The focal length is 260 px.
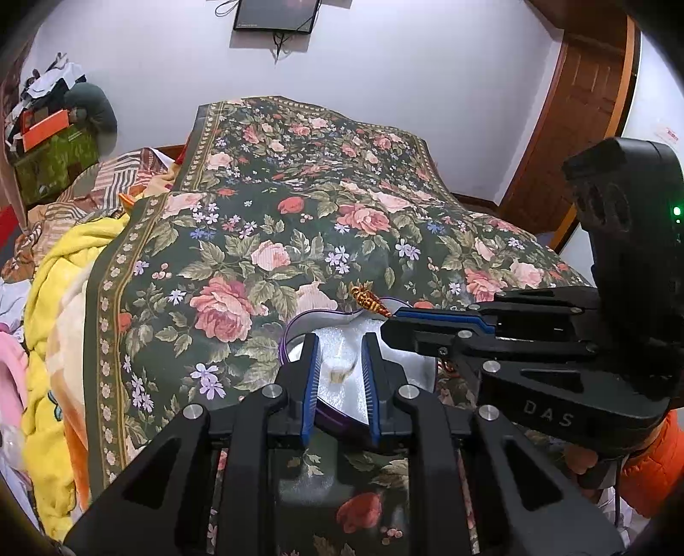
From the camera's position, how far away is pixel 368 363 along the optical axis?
9.9cm

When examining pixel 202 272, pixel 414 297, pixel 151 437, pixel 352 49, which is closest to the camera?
pixel 151 437

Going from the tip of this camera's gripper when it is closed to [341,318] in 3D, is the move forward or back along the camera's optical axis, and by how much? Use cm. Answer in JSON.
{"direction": "forward", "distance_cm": 4.0}

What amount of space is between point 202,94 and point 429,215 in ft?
4.65

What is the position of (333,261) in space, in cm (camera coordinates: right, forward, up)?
(-0.9, 23.5, 1.3)

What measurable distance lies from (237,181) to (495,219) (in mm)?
463

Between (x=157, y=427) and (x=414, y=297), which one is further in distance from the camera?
(x=414, y=297)

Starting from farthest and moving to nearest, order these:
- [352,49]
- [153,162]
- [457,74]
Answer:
[457,74] > [352,49] > [153,162]

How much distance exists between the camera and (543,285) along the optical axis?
24.6cm

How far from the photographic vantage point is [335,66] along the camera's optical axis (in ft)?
3.62

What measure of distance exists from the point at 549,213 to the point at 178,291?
2.23m

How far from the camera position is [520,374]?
0.245 feet

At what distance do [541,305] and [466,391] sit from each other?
0.312 feet

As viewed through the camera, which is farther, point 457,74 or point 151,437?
point 457,74

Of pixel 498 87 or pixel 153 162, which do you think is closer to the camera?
pixel 153 162

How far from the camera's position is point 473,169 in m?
1.84

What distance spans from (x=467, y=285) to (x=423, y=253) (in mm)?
61

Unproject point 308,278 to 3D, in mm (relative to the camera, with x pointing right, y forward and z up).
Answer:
(-29, 216, -2)

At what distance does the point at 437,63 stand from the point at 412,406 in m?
1.82

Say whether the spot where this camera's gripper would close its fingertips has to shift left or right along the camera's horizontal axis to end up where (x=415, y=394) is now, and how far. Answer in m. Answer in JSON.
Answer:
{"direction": "right", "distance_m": 0.024}

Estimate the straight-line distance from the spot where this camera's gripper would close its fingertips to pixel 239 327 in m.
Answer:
0.08

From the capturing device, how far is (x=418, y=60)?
113.1 cm

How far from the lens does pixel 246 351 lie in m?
0.17

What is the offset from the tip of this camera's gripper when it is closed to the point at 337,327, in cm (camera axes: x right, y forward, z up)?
(-0.3, 3.0, 0.3)

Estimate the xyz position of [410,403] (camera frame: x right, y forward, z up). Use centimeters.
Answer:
(2.1, 7.2, -3.9)

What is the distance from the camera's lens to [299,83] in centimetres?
113.4

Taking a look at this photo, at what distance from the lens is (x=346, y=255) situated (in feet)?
0.79
